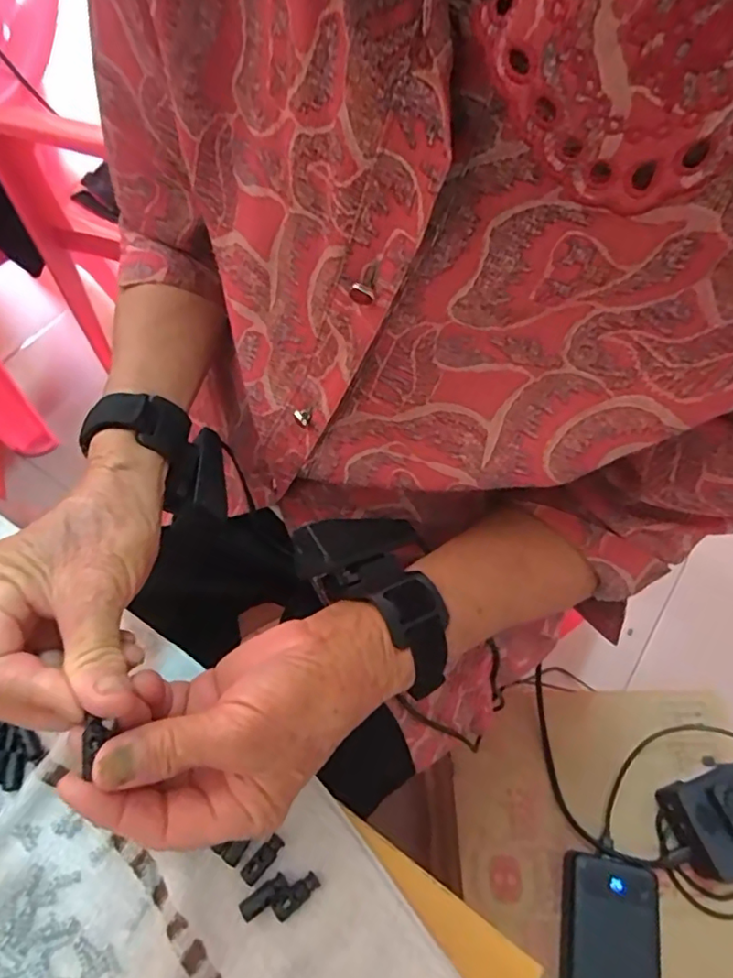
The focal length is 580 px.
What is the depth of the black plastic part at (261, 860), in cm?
29.0
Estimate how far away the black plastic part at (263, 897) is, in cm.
28.2
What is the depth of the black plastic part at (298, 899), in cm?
28.2
